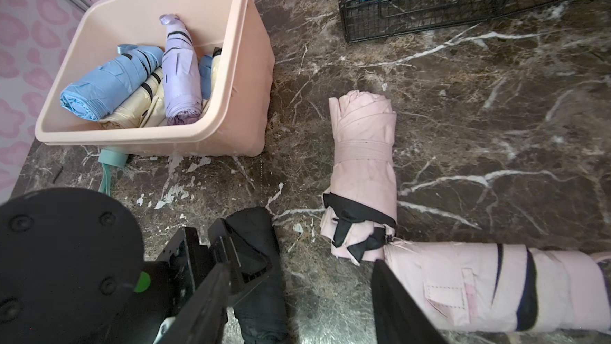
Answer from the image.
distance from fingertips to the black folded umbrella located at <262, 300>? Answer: 188 mm
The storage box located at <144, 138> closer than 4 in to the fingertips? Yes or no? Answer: No
